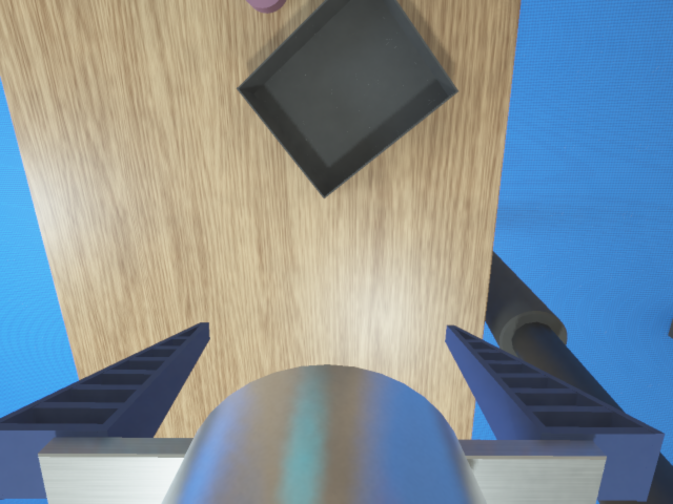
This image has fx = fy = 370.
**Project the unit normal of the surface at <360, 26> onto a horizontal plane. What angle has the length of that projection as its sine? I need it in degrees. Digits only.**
0

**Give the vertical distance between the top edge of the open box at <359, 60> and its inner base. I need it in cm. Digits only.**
5

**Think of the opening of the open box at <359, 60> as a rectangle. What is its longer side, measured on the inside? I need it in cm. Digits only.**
19

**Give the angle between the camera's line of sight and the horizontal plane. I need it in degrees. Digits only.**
71

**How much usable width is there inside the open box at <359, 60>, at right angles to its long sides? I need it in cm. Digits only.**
16

